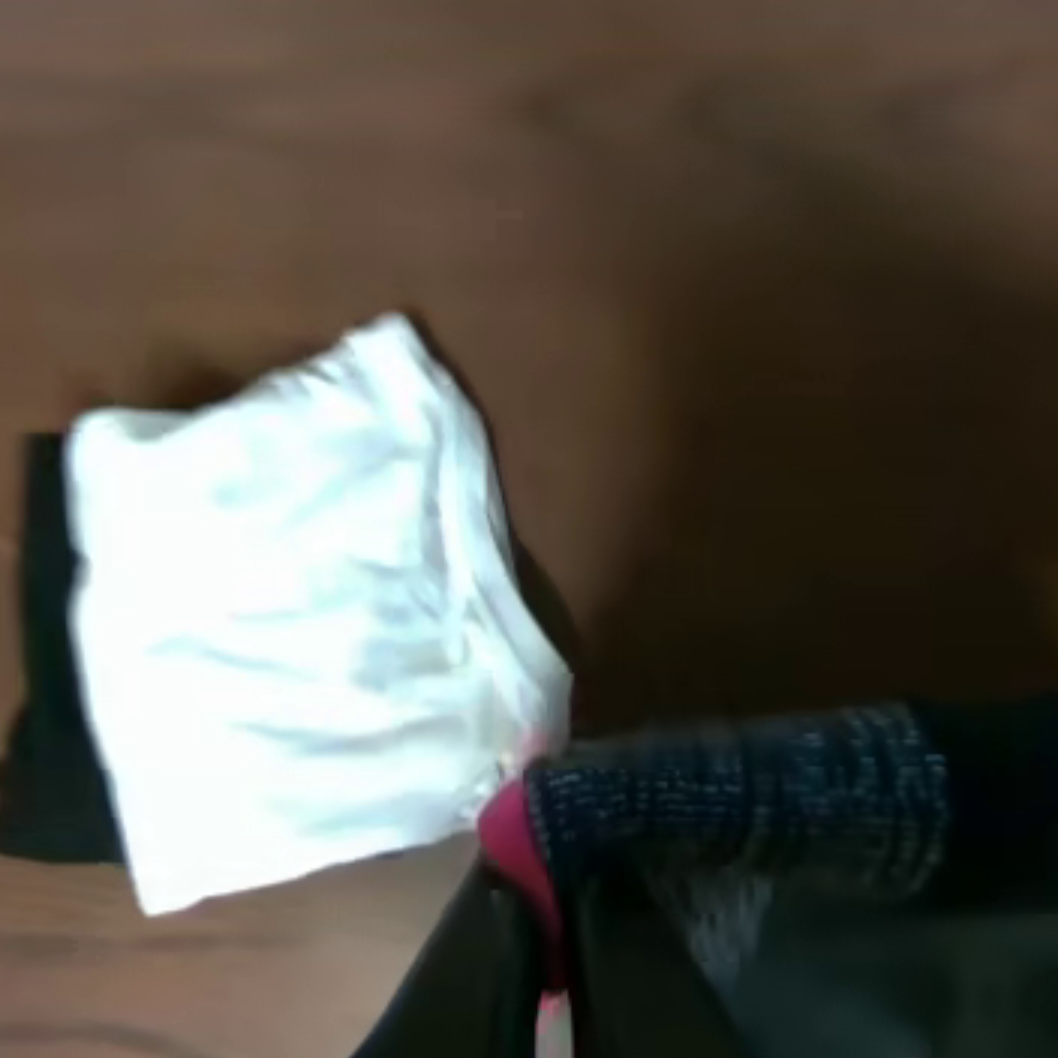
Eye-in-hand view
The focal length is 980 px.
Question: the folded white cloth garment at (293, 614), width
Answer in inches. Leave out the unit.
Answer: 7.5

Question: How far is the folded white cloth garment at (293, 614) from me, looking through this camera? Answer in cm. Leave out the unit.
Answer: 41.8

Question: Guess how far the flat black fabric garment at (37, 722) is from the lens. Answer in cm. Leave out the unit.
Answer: 43.4

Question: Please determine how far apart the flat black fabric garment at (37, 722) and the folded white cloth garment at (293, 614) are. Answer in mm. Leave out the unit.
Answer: 130

